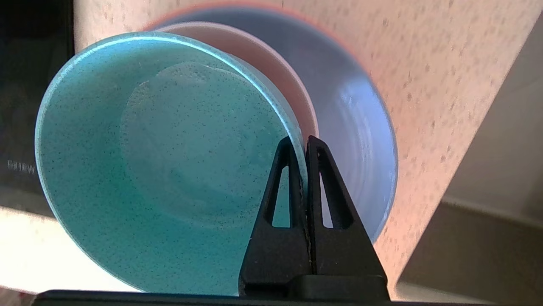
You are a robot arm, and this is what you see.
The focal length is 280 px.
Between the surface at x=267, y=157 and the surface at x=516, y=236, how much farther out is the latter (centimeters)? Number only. 24.5
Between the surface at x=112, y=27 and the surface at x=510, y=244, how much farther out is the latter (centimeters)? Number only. 20.8
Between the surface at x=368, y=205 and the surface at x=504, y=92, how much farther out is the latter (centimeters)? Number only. 20.8
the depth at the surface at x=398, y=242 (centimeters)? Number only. 24.1
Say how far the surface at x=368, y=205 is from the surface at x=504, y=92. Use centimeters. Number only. 36.7
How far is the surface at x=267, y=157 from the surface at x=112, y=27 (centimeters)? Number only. 13.7
